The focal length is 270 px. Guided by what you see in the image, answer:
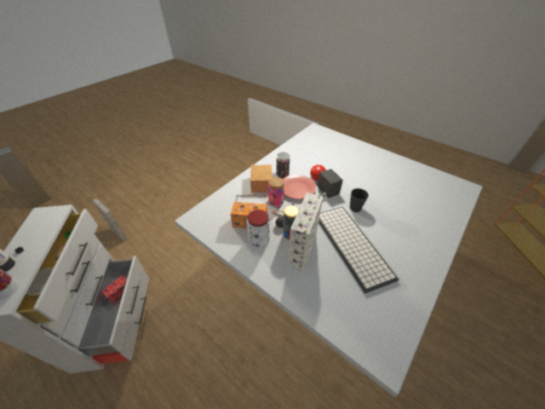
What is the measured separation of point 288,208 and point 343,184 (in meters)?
0.411

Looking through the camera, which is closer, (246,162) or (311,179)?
(311,179)

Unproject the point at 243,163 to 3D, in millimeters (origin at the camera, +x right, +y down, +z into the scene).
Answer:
(-293, -424, 2763)

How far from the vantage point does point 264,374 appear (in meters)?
1.445

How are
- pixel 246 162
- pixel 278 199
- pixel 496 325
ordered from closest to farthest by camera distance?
pixel 278 199 → pixel 496 325 → pixel 246 162

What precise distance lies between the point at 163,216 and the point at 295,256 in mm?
1694

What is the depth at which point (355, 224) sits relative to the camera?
104.6cm

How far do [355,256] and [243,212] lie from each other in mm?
429

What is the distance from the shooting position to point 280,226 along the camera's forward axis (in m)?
1.028

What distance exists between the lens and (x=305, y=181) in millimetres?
1231

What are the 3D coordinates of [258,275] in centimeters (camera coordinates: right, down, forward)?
(-4.7, 24.0, 90.7)

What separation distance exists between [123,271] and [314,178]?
1347mm

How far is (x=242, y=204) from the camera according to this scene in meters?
1.035

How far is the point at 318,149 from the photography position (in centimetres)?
143.0

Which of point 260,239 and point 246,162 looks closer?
point 260,239

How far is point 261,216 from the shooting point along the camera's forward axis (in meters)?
0.924

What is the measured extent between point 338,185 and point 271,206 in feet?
0.977

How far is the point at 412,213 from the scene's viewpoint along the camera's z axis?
110.5 centimetres

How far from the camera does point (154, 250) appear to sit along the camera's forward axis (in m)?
2.011

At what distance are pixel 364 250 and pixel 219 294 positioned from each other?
1.133 meters

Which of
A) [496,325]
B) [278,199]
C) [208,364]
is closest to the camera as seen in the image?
[278,199]

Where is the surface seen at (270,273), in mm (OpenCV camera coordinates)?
(-7, 233, 914)

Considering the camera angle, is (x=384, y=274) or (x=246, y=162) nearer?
(x=384, y=274)
